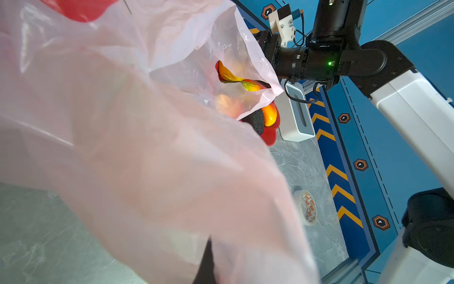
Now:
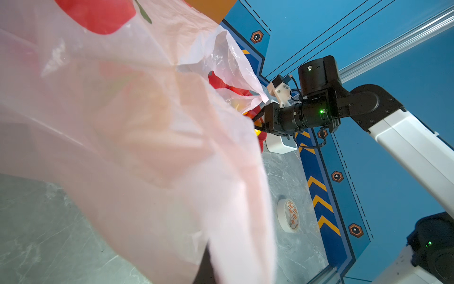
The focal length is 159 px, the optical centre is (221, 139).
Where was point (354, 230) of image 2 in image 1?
[379, 222]
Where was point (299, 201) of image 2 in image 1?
[317, 191]
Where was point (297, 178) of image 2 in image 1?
[314, 167]
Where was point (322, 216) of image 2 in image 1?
[342, 207]
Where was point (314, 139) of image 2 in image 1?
[334, 124]
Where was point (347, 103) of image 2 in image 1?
moved
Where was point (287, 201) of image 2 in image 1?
[303, 193]
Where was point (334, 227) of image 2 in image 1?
[356, 218]
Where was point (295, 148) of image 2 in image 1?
[312, 135]
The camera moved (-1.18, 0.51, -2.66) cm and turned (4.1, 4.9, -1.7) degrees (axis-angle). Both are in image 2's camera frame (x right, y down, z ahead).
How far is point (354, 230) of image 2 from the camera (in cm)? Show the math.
Match in image 1: (379, 222)
Lens distortion: small, but non-square pixels can throw off triangulation
Estimated depth ≈ 62.9 cm
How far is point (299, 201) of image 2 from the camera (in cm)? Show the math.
Match in image 1: (317, 191)
Lens distortion: small
Without the rotation = (317, 191) rotated by (-4.1, -4.9, 1.7) degrees = (300, 204)
Shift in y = 204 - 201 = 3 px, too small to triangulate
Estimated depth ≈ 61.9 cm
